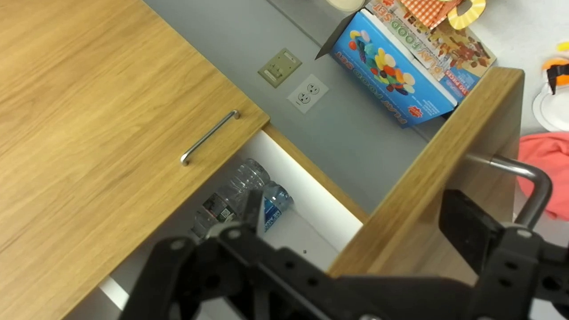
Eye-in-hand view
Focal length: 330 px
[request] distance camera point (x=20, y=45)
Reply in plain English.
[reply] I'd estimate 18.5 inches.
[request] Check whether point (x=412, y=22) lies at a greater depth than point (x=342, y=211).
[reply] yes
[request] Let me know the depth of point (x=380, y=269). Reply in plain English.
[reply] Approximately 5.3 inches.
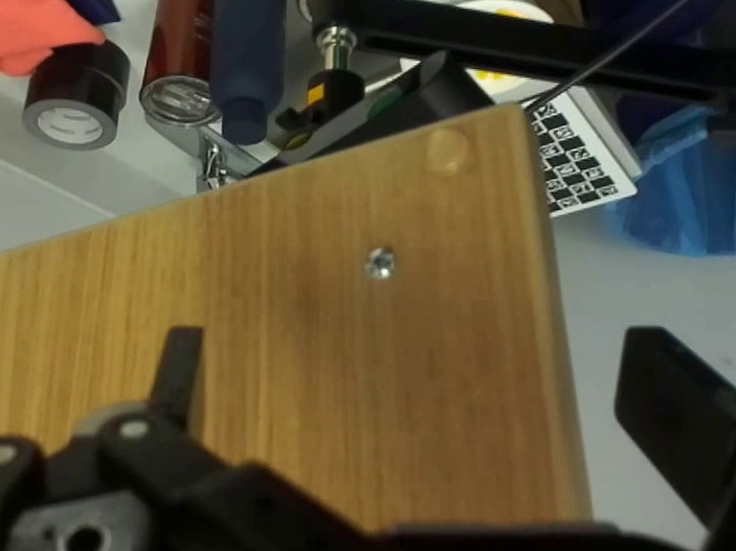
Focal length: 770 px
[request] distance camera point (x=69, y=162)
Reply in plain English.
[reply] I'd estimate 40.5 inches.
[request] Check whether point (x=698, y=416) lies at a greater depth than point (x=217, y=530).
[reply] yes
[request] Let me know the depth of point (x=725, y=235). Reply in plain English.
[reply] Approximately 60.3 inches.
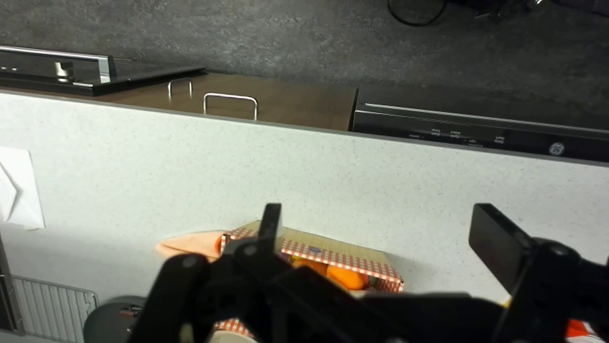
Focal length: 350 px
[request] distance camera point (x=354, y=95)
Reply in plain English.
[reply] I'd estimate 41.5 inches.
[request] Check whether point (x=577, y=234) lies at a greater depth than point (x=311, y=77).
[reply] no
[request] Let me know the depth of point (x=91, y=295). Reply in plain English.
[reply] Approximately 30.2 inches.
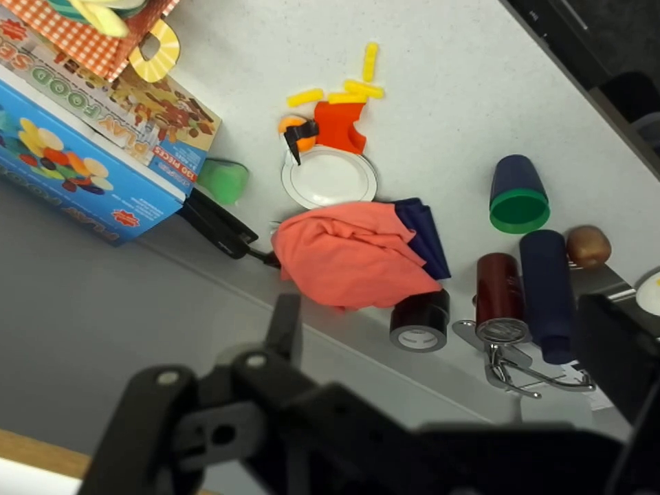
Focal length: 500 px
[request] distance camera point (x=419, y=240)
Reply in plain English.
[reply] I'd estimate 34.8 inches.
[request] Check whether point (x=103, y=192) lies at a greater depth than point (x=118, y=29).
[reply] yes
[request] Let me know the depth of point (x=254, y=408). Reply in plain English.
[reply] Approximately 4.3 inches.
